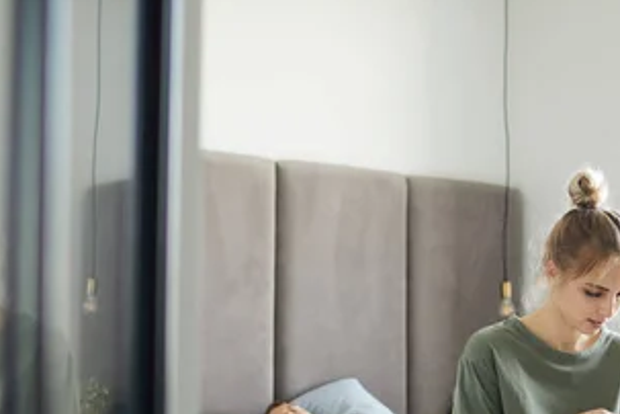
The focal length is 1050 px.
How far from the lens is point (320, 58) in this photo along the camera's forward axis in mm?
3322

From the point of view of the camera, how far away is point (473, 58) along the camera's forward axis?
3795 mm

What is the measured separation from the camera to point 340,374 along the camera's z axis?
124 inches

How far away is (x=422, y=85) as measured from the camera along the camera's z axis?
3.61 m

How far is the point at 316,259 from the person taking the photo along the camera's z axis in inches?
123

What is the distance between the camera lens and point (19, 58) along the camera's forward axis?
1.05 feet

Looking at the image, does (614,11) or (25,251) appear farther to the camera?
(614,11)

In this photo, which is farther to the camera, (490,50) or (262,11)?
(490,50)

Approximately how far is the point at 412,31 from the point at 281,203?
897mm

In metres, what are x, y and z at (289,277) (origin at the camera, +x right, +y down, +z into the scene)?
(-0.06, 0.21, 3.05)

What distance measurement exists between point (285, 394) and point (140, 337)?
259cm

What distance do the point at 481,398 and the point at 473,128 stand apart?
215 cm

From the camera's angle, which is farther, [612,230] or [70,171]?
[612,230]

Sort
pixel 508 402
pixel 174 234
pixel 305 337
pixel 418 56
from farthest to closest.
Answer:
1. pixel 418 56
2. pixel 305 337
3. pixel 508 402
4. pixel 174 234

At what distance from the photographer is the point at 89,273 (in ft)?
1.26

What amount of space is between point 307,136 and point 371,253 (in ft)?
1.35

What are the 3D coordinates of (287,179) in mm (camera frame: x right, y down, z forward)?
(-66, -80, 3078)

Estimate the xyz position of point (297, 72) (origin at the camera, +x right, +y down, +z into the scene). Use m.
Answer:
(-0.04, -0.41, 3.25)

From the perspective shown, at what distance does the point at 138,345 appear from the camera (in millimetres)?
443

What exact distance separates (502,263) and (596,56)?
0.76 m

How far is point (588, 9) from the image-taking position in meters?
3.64

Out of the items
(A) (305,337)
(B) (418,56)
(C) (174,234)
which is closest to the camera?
(C) (174,234)

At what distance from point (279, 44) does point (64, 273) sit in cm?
291
